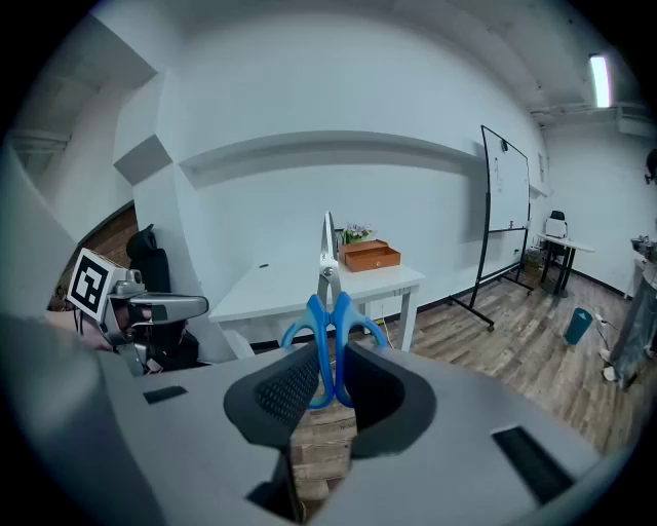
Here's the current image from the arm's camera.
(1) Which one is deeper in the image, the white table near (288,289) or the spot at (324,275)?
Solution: The white table near (288,289)
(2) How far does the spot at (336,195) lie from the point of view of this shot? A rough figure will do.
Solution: Around 105 cm
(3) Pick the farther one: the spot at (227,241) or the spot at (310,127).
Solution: The spot at (227,241)
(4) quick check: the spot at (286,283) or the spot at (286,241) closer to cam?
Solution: The spot at (286,283)
